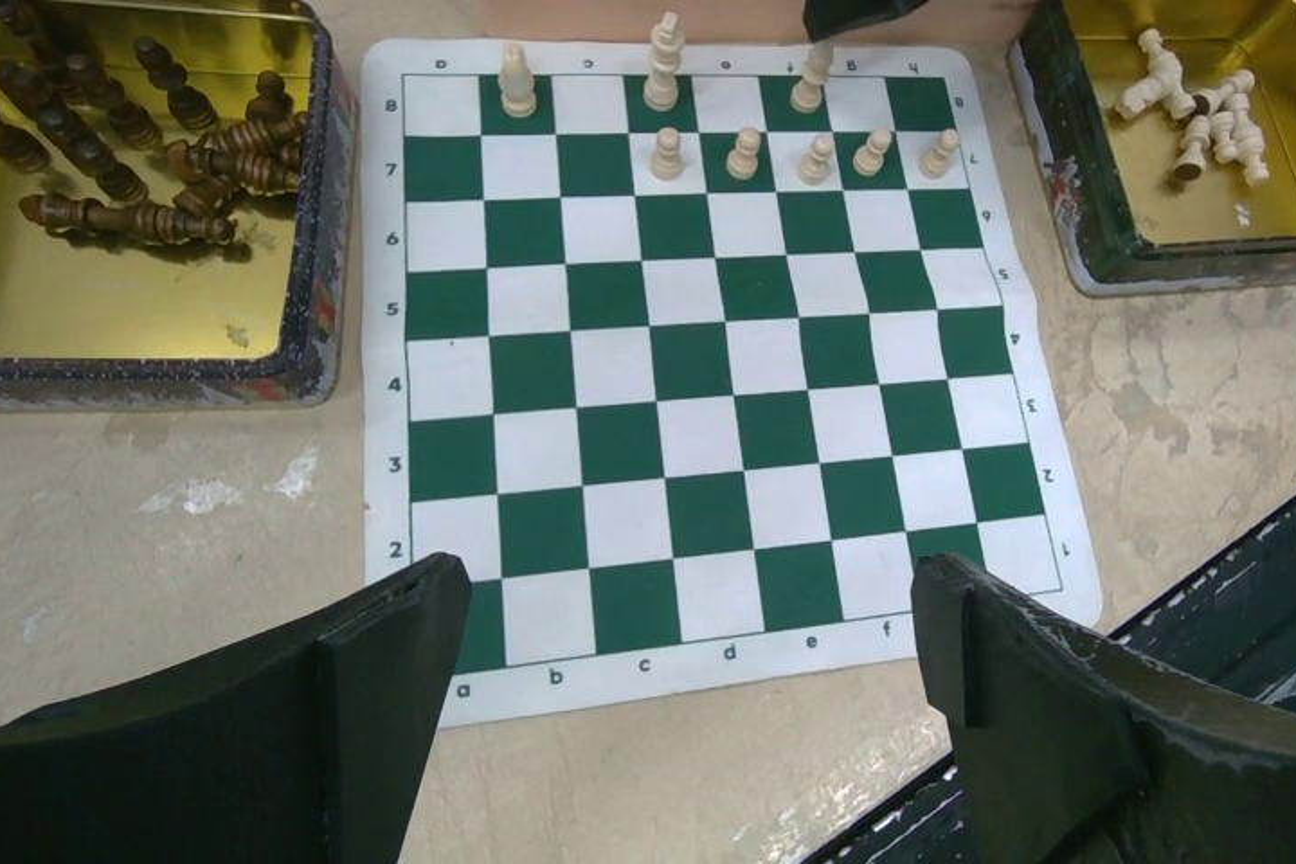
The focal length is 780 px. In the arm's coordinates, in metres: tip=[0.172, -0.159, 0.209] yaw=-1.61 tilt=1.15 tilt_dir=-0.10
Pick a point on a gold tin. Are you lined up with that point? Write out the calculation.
Gold tin: at (1219, 215)
Where the gripper would land if lowered straight down: (648, 636)
Gap right in the image ≈ 0.323 m
Gap up in the image ≈ 0.244 m
Image right, in the arm's axes = (cos(yaw), sin(yaw)) = (cos(-1.61), sin(-1.61)) = (-0.039, -0.999)
Image up, in the arm's axes = (-sin(yaw), cos(yaw)) = (0.999, -0.039)
Move = gap right * image right + gap up * image up = 0.323 * (-0.039, -0.999) + 0.244 * (0.999, -0.039) = (0.231, -0.332) m
Goal = tip + move = (0.172, -0.159) + (0.231, -0.332) = (0.403, -0.491) m
Length of the move = sqrt(0.231^2 + (-0.332)^2) = 0.404 m
Lined up (within 0.02 m)? 0.404 >= 0.02, so no
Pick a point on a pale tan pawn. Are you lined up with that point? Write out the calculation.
Pale tan pawn: at (873, 148)
Where the gripper would land if lowered straight down: (648, 636)
Gap right in the image ≈ 0.104 m
Gap up in the image ≈ 0.245 m
Image right, in the arm's axes = (cos(yaw), sin(yaw)) = (cos(-1.61), sin(-1.61)) = (-0.039, -0.999)
Image up, in the arm's axes = (-sin(yaw), cos(yaw)) = (0.999, -0.039)
Move = gap right * image right + gap up * image up = 0.104 * (-0.039, -0.999) + 0.245 * (0.999, -0.039) = (0.241, -0.113) m
Goal = tip + move = (0.172, -0.159) + (0.241, -0.113) = (0.413, -0.272) m
Length of the move = sqrt(0.241^2 + (-0.113)^2) = 0.266 m
Lined up (within 0.02 m)? 0.266 >= 0.02, so no
